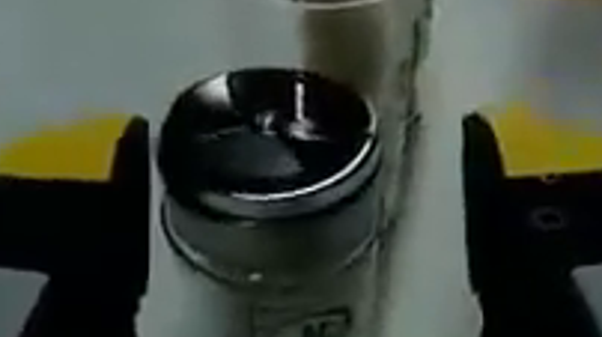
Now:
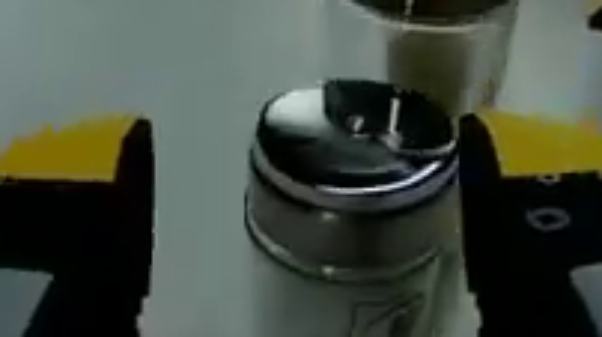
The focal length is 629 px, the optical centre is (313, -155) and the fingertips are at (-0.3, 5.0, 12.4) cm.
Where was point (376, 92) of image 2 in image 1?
[279, 79]
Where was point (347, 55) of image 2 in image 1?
[251, 39]
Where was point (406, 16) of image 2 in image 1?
out of view
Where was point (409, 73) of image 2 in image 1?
[321, 53]
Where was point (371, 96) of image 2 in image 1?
[275, 84]
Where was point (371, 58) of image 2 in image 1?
[279, 40]
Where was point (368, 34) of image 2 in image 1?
[272, 15]
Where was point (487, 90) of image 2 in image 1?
[407, 65]
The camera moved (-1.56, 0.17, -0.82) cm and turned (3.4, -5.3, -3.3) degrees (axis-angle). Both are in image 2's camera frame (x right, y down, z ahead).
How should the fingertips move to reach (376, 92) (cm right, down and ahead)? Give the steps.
Match in image 1: (279, 79)
Lens distortion: too large to triangulate
Depth by eye ≈ 13.1 cm
Right of the camera ≈ 1.4 cm
Down from the camera ≈ 5.5 cm
Offset = (right, down, depth) - fingertips = (1.4, 5.5, 13.1) - (-0.3, 5.0, 12.4) = (1.7, 0.5, 0.7) cm
Between the fingers? maybe
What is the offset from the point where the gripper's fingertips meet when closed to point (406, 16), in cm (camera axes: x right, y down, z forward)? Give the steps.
Match in image 1: out of view, so can't triangulate
Depth by eye ≈ 15.7 cm
Right of the camera ≈ 2.4 cm
Down from the camera ≈ 4.4 cm
Offset = (right, down, depth) - fingertips = (2.4, 4.4, 15.7) - (-0.3, 5.0, 12.4) = (2.7, -0.6, 3.3) cm
Between the fingers? no
